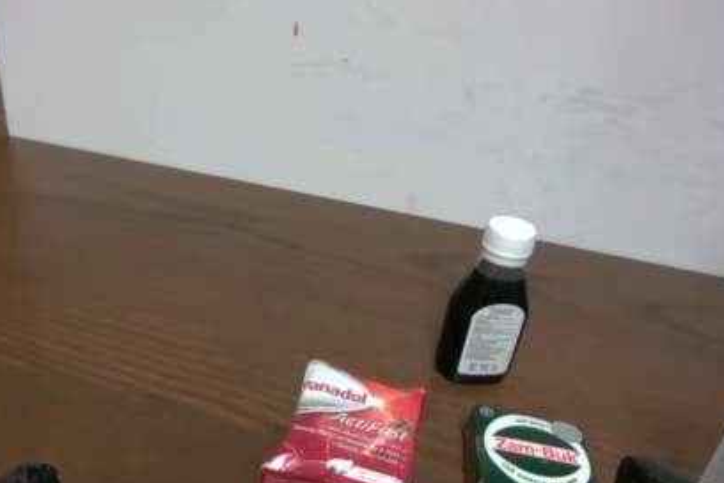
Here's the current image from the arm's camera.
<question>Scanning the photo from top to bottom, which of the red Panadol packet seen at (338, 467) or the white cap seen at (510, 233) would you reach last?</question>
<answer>the red Panadol packet</answer>
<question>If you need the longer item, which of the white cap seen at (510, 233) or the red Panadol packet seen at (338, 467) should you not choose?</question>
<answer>the white cap</answer>
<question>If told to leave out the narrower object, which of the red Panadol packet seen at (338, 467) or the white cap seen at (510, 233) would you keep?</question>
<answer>the red Panadol packet</answer>
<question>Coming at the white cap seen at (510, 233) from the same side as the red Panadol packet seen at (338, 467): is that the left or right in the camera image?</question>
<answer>left</answer>
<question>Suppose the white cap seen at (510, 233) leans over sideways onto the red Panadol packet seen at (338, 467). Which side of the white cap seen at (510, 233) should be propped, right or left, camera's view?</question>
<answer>left</answer>
